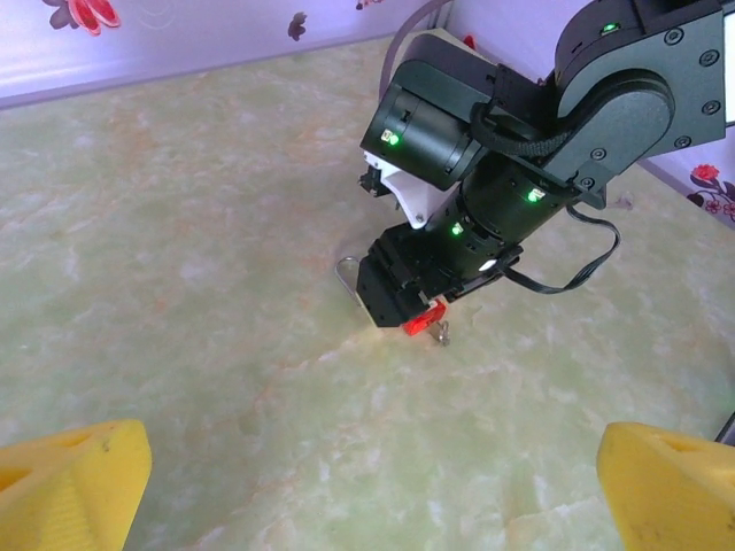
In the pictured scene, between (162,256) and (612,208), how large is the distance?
541mm

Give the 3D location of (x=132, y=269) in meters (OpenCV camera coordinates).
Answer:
(-0.210, -0.005, 0.401)

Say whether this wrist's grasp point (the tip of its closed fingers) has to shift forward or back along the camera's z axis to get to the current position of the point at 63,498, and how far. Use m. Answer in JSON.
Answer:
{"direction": "back", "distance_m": 0.026}

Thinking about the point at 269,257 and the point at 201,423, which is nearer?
the point at 201,423

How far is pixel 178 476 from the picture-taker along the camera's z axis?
30.6cm

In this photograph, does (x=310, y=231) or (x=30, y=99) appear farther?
(x=30, y=99)

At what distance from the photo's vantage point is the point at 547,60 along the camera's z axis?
29.75 inches

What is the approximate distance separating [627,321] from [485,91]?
0.349 meters

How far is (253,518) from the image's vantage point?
0.981 feet

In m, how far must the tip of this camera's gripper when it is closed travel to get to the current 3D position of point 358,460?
0.263

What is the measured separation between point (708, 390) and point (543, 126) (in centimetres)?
36.3

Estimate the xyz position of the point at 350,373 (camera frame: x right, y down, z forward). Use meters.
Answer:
(-0.014, 0.082, 0.377)

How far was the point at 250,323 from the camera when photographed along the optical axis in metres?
0.389

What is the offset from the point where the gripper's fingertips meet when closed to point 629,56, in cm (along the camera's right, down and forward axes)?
(10.8, -12.0, 9.0)

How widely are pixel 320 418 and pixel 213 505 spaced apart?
94 millimetres

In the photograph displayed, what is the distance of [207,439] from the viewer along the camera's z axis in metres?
0.325

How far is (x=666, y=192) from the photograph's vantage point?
0.633 m

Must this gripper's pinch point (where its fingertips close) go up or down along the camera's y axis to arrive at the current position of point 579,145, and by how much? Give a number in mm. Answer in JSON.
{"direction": "up", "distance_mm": 89}

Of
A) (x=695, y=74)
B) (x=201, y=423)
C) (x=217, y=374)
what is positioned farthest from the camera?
(x=217, y=374)

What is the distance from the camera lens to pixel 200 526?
29.1 cm

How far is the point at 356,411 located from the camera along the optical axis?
0.357 metres

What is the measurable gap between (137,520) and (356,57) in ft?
2.198

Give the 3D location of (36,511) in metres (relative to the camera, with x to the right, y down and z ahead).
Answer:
(-0.048, 0.034, 0.064)

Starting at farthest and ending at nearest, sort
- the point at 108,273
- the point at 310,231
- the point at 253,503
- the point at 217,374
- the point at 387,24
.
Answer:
the point at 387,24
the point at 310,231
the point at 108,273
the point at 217,374
the point at 253,503

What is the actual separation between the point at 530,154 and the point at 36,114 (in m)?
0.547

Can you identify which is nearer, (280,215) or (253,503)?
(253,503)

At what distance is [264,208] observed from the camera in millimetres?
476
